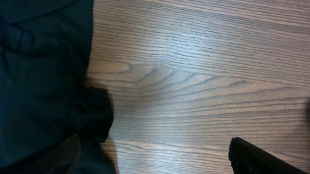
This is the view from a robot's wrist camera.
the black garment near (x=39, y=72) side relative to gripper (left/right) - left
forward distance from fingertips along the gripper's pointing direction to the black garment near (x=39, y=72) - 4.5 inches
